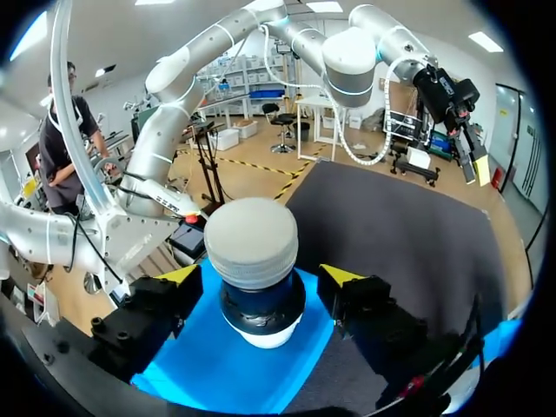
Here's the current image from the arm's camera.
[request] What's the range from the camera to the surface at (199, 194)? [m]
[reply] I'd estimate 1.73 m.
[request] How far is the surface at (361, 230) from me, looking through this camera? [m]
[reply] 0.32 m.
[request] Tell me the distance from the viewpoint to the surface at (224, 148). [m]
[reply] Somewhere near 2.67 m.
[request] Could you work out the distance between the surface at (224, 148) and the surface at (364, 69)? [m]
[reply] It's about 2.67 m.
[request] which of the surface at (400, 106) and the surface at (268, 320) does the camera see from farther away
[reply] The more distant is the surface at (400, 106).
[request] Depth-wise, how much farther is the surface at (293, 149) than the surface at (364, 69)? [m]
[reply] I'd say 2.18 m.
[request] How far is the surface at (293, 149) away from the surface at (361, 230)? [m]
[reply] It's about 2.22 m.
